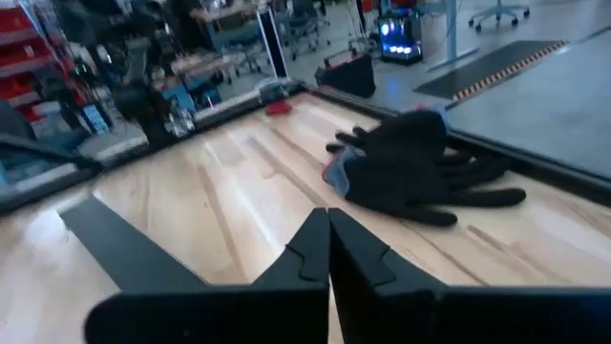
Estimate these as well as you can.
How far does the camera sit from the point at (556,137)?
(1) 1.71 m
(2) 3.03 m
1
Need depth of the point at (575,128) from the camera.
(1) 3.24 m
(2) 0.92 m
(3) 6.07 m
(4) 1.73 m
4
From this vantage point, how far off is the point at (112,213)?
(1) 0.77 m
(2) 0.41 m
2
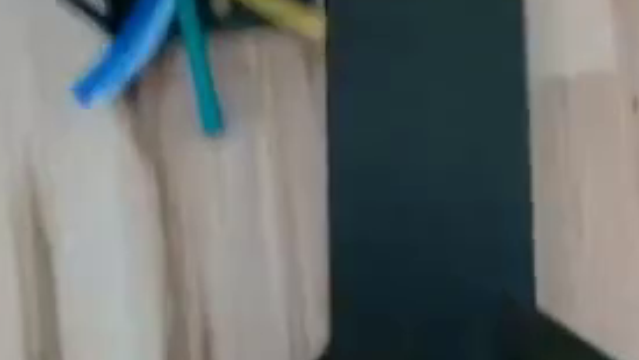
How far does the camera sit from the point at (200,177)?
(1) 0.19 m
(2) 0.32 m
1
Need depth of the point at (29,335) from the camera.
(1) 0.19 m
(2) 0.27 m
1
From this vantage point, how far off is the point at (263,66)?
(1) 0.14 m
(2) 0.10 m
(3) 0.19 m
3
